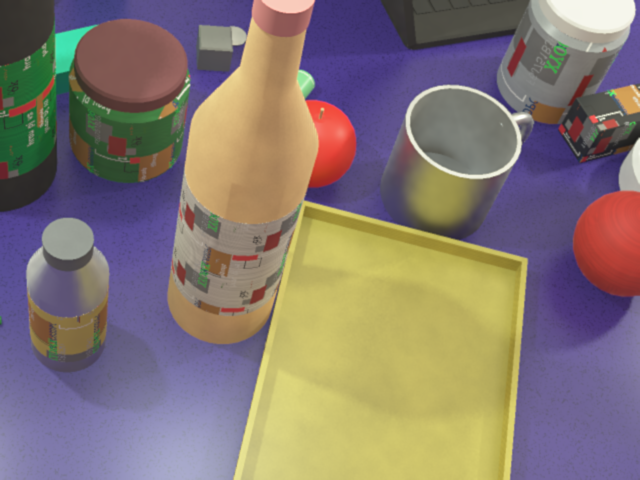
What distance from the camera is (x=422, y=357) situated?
2.614ft

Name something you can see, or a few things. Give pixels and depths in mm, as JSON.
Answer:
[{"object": "mug", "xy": [456, 145], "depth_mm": 894}]

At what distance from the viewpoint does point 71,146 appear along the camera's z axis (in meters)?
0.836

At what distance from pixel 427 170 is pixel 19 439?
0.339 m

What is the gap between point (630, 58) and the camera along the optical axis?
1021 millimetres

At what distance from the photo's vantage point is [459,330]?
81.5cm

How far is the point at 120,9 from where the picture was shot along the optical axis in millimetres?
937

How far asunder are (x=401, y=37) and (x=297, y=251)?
0.255m

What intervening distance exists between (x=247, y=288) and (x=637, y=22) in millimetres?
541

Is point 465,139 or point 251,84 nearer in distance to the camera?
point 251,84

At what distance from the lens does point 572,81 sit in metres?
0.902

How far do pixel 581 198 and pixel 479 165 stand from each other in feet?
0.312

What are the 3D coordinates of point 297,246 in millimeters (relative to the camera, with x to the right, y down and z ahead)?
(-17, 5, 831)

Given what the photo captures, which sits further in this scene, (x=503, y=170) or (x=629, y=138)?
(x=629, y=138)

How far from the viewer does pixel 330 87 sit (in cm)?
93.2

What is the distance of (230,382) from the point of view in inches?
29.94

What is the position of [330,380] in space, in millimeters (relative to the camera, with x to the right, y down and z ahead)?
(7, 99, 772)
